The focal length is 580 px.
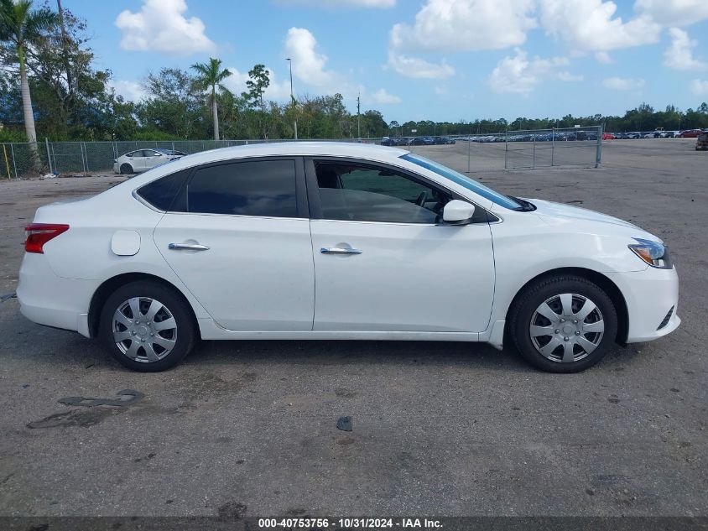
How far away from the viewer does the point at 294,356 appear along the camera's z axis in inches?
186

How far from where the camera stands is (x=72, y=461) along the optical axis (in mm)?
3243

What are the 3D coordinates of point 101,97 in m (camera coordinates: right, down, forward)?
(-18.24, -12.14, 42.32)

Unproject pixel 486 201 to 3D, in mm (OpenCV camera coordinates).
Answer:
(974, -467, 4284)

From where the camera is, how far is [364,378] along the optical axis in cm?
427

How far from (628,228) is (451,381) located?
180cm

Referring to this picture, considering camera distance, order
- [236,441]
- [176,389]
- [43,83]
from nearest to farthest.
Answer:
[236,441] < [176,389] < [43,83]

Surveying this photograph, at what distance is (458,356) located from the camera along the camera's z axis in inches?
183

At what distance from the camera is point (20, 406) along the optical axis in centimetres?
393

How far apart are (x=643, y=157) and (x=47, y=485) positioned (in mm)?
39115

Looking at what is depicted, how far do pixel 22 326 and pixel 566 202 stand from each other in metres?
11.9

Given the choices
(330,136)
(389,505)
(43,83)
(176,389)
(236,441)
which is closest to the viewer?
(389,505)

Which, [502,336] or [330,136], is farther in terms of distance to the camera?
[330,136]

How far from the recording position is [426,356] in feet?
15.3

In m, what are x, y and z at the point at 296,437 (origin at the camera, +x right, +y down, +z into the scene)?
(-0.34, 1.02, 3.47)

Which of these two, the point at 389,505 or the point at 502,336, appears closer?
the point at 389,505

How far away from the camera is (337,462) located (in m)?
3.20

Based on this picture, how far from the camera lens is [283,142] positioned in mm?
4782

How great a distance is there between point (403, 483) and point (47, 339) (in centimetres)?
375

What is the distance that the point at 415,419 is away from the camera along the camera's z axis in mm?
3644

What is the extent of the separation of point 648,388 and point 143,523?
10.8ft

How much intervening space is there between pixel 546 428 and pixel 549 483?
1.89 feet

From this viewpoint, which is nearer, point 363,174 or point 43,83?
point 363,174
